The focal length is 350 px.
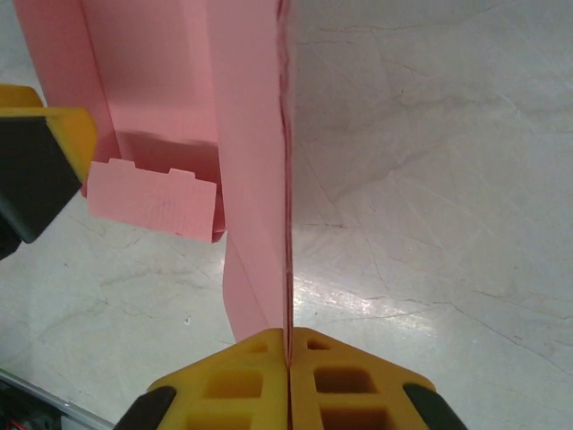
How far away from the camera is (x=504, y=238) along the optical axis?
0.653 ft

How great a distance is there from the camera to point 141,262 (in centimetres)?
29.8

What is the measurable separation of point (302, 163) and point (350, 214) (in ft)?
0.149

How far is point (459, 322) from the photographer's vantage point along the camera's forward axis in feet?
0.722

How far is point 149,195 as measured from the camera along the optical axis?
0.225 m

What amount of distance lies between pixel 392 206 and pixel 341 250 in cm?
4.4

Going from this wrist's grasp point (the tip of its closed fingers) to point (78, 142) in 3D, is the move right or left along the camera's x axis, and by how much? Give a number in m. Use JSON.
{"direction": "left", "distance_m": 0.100}

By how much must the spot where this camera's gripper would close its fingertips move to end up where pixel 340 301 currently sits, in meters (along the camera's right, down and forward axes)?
(0.039, 0.024, 0.152)

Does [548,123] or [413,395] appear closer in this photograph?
[413,395]

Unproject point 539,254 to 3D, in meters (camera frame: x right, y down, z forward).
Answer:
(0.144, 0.022, 0.195)

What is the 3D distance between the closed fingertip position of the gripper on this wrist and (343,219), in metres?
0.145

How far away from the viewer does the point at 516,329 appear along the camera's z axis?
21.0 centimetres

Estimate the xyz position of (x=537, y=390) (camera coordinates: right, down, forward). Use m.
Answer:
(0.157, 0.107, 0.214)

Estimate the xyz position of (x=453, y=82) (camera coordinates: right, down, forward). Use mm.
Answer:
(92, -72, 188)

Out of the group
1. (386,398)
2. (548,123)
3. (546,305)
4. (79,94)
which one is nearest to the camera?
(386,398)

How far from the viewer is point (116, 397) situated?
14.13 inches

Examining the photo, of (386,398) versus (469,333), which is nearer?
(386,398)

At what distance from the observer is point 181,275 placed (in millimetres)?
287

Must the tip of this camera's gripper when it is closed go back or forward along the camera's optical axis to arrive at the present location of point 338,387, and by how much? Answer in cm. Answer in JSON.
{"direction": "back", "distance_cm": 2.1}

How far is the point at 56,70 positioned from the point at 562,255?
12.30 inches

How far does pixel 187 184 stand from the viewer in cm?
21.7

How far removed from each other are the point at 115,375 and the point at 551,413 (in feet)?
1.186

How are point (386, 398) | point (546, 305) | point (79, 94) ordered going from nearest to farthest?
point (386, 398)
point (546, 305)
point (79, 94)

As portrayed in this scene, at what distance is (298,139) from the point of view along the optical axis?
8.83 inches

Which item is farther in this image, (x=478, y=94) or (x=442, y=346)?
(x=442, y=346)

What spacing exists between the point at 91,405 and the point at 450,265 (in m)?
0.391

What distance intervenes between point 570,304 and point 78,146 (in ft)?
0.903
